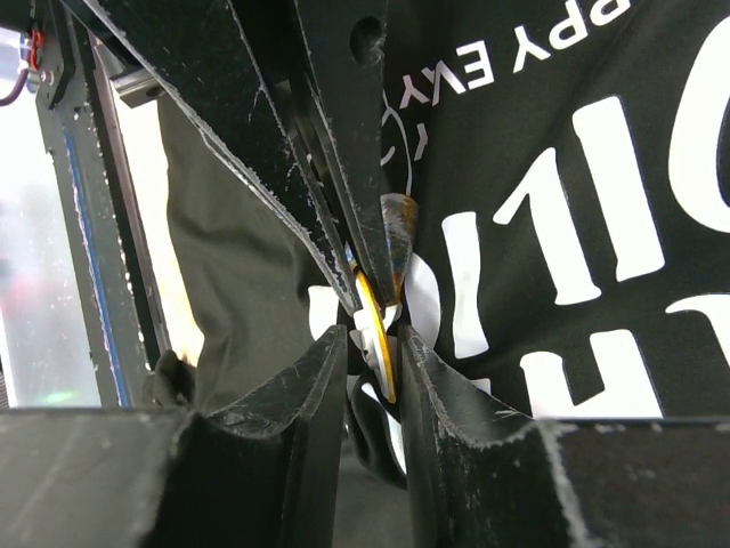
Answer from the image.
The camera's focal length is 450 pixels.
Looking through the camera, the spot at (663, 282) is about 11.3 centimeters away.
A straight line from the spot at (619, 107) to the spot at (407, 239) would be 7.1 centimeters long.
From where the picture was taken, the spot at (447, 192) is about 14.8 centimeters away.
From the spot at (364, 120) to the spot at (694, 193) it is 8.2 centimeters.
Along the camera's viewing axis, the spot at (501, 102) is 13.8 centimeters out.
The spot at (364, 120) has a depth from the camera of 10.1 centimeters.
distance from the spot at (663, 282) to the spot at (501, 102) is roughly 7.0 centimeters
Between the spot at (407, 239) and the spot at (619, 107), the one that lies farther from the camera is the spot at (407, 239).
